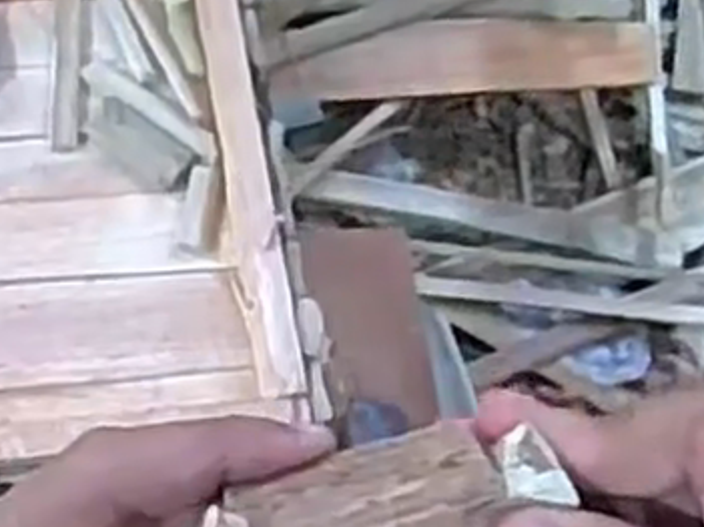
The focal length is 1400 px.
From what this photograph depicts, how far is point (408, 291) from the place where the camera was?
832 mm

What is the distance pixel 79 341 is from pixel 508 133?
508mm

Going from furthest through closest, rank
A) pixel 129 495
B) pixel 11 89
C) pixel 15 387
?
pixel 11 89
pixel 15 387
pixel 129 495

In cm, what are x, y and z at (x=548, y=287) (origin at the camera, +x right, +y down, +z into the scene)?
(12.2, 1.5, 90.5)

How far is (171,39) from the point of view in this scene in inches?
24.51

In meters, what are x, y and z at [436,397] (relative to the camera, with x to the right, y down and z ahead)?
(0.047, 0.077, 0.817)

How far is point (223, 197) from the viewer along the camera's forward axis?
1.938 feet

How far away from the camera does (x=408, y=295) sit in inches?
32.75

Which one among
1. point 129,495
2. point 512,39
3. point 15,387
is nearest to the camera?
point 129,495

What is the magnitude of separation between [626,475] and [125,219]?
1.163 ft

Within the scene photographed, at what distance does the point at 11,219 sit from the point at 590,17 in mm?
498

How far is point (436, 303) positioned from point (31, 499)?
659mm

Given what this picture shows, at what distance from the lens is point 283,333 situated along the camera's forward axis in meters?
0.546

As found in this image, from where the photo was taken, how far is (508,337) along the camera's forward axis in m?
0.885

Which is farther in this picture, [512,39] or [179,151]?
[512,39]

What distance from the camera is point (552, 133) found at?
1.004 meters

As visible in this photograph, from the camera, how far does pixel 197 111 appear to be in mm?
604

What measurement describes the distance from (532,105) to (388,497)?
775 millimetres

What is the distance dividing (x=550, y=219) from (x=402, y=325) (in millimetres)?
152

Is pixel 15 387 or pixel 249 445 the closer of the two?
pixel 249 445

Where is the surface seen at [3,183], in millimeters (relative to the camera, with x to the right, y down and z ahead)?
(-148, -34, 582)

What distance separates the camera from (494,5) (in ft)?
3.130

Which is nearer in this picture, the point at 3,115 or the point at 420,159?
the point at 3,115
